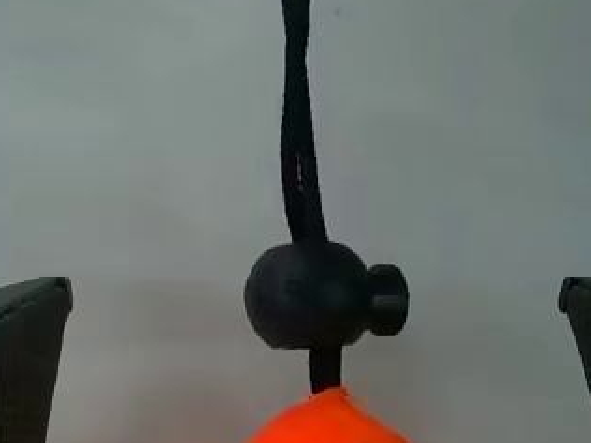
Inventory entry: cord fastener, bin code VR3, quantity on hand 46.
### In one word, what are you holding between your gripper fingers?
Nothing

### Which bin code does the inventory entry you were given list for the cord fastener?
The entry lists bin code VR3 for the cord fastener.

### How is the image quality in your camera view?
The image is dim and somewhat soft, with little fine detail.

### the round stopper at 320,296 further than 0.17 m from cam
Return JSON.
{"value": false}

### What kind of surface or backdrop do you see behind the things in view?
A plain, pale grey surface

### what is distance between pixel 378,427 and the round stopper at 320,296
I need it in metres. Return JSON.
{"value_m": 0.022}

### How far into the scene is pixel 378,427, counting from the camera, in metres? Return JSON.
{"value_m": 0.104}

